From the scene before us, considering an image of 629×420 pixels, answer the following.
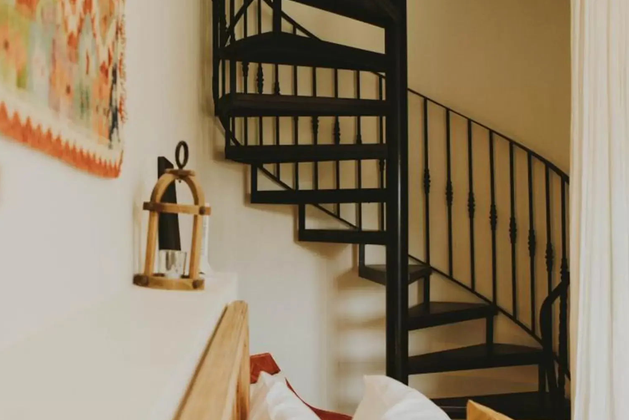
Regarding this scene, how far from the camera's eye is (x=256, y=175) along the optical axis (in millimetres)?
4328

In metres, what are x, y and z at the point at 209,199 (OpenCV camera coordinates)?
(-0.68, -0.07, 4.57)

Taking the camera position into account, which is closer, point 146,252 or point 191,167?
point 146,252

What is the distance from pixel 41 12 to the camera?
111 centimetres

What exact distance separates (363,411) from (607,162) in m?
2.15

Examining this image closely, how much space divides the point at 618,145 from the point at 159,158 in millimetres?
2046

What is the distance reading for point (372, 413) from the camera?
149cm

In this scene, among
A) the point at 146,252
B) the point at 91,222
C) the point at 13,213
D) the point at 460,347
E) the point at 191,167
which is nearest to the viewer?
the point at 13,213

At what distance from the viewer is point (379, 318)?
4557 mm

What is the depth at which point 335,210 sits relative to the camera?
457 centimetres

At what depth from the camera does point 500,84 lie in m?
4.69

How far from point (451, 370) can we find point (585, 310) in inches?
43.1

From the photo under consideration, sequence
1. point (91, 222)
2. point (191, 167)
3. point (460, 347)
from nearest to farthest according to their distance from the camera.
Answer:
1. point (91, 222)
2. point (191, 167)
3. point (460, 347)

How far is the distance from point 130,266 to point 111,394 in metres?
1.20

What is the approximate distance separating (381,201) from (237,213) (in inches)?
39.8

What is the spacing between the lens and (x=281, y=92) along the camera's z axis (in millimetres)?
4677

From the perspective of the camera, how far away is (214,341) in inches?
63.8

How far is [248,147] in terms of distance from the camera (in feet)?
13.4

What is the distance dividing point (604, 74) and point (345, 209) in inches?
73.3

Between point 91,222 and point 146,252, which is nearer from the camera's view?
point 91,222

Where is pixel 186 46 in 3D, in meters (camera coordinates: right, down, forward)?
(-0.64, -0.81, 3.48)

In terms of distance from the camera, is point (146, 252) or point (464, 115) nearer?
point (146, 252)

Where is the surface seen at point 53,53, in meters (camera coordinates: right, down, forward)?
(-0.44, -0.27, 1.18)
